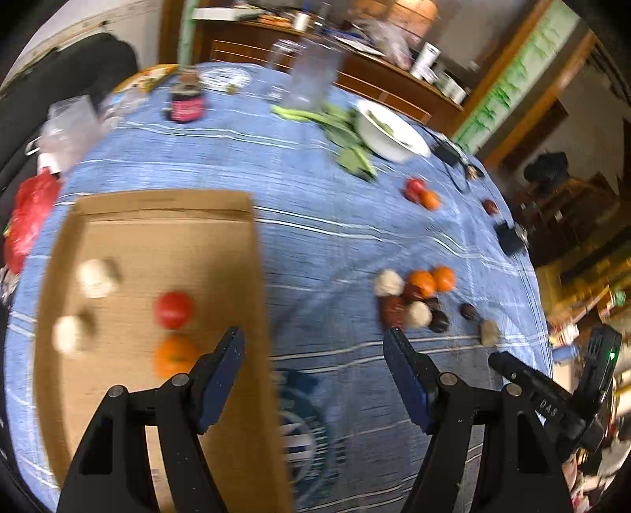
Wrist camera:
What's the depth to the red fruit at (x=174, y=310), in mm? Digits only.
155
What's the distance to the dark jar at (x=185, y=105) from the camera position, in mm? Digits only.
258
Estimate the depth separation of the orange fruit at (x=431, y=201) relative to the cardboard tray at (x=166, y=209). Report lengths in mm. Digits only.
144
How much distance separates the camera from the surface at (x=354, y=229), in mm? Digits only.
283
